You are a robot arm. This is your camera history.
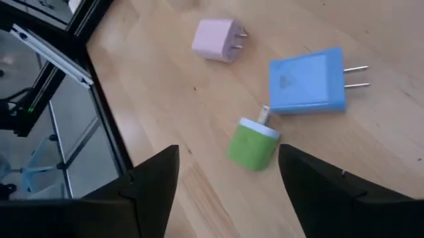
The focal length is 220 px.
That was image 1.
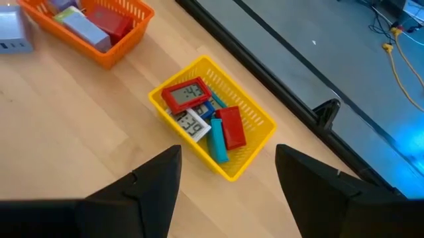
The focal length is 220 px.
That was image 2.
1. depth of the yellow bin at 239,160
Approx. 29.7 centimetres.
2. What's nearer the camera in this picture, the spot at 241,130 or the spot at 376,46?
The spot at 241,130.
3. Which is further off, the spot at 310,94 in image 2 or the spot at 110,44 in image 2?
The spot at 310,94 in image 2.
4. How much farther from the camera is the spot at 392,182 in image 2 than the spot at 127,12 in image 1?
118.4 centimetres.
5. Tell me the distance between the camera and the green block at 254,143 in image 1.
Approx. 17.8 centimetres.
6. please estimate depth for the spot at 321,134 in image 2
Approx. 38.7 centimetres.
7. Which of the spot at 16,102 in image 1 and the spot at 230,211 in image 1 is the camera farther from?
The spot at 16,102 in image 1.
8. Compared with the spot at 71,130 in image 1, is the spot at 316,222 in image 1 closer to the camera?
Yes.
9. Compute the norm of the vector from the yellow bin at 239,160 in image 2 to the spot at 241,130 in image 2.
Approx. 5.1 centimetres.
